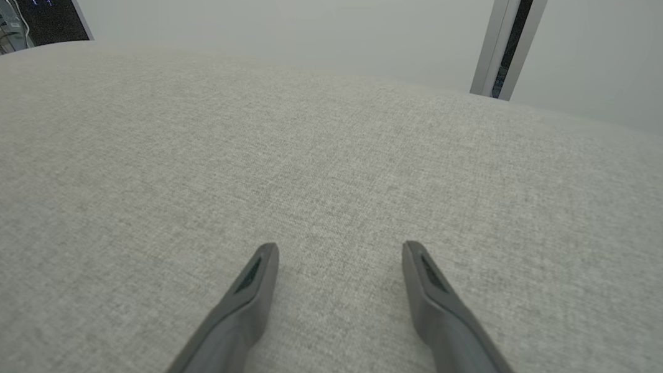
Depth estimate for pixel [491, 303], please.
Approximately 9.6 cm
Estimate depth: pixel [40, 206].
Approximately 13.7 cm
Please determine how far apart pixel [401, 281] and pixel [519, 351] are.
Approximately 4.0 cm
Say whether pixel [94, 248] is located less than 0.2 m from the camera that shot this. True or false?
True
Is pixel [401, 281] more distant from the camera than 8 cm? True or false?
True
